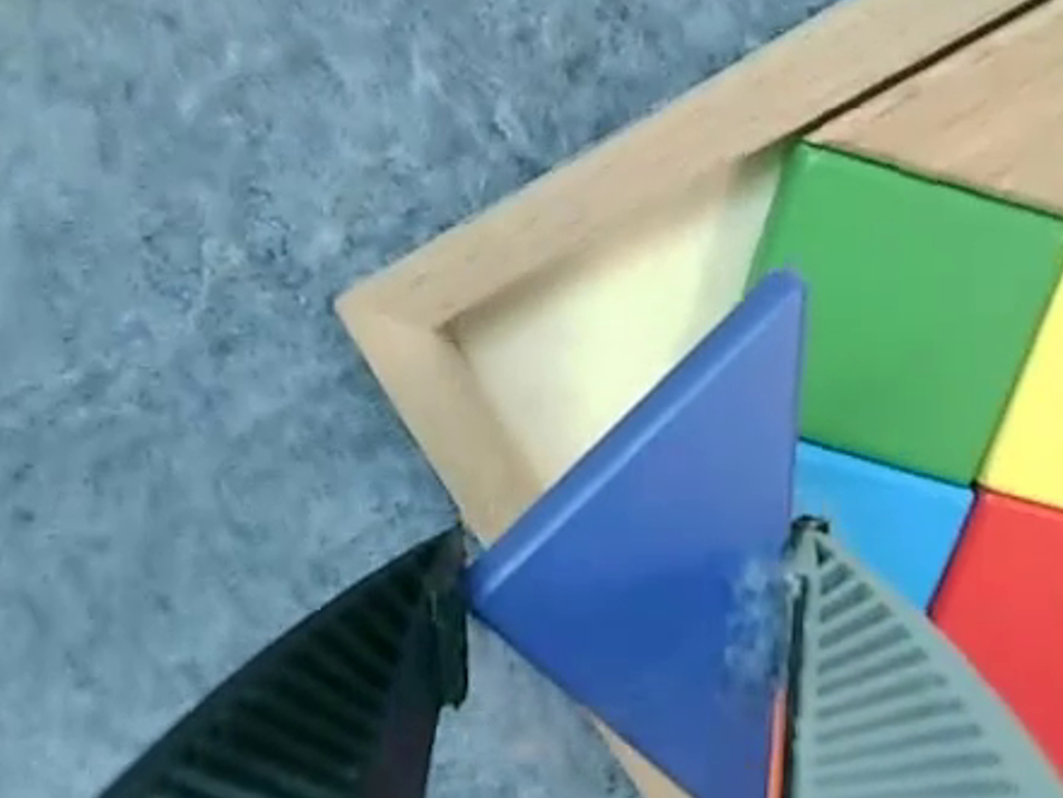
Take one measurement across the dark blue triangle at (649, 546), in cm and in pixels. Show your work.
Physical size: about 3.2 cm
Edges: (503, 535), (779, 557)
Size in the image = sqrt((779 - 503)^2 + (557 - 535)^2) = 277 px
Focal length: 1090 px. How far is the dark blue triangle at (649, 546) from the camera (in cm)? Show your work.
Distance = focal length * physical size / size in the image = 1090 * 3.2 / 277 = 12.6 cm
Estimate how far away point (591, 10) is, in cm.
13.7
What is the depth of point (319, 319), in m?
0.151
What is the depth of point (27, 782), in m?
0.174
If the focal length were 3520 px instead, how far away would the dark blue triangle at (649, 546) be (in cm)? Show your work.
Distance = focal length * physical size / size in the image = 3520 * 3.2 / 277 = 40.7 cm
